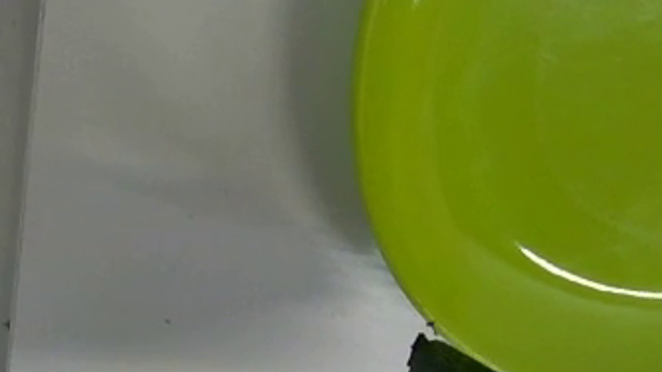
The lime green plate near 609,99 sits 9.4 cm from the gripper's fingertips.
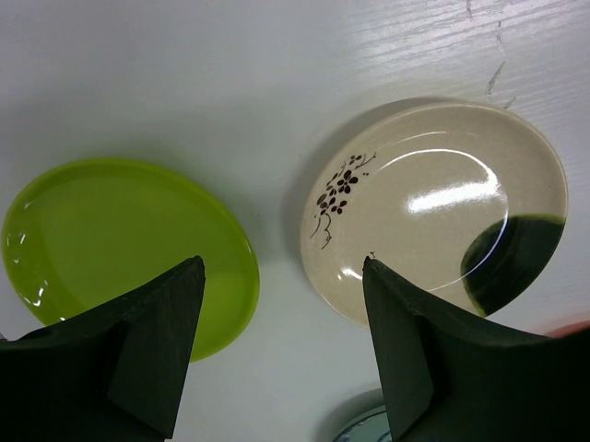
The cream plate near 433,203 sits 11.1 cm from the gripper's fingertips.
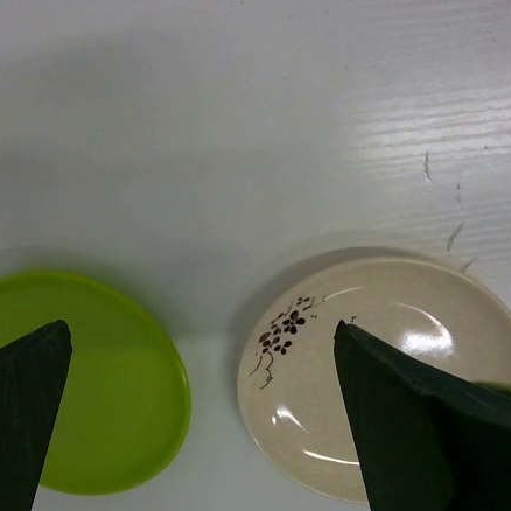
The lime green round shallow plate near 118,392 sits 14.5 cm from the gripper's fingertips.
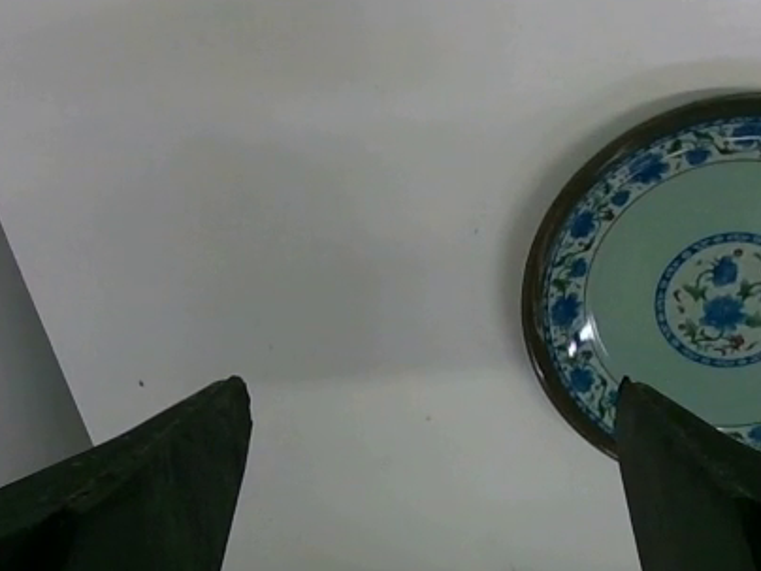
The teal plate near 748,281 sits 15.8 cm from the gripper's fingertips.
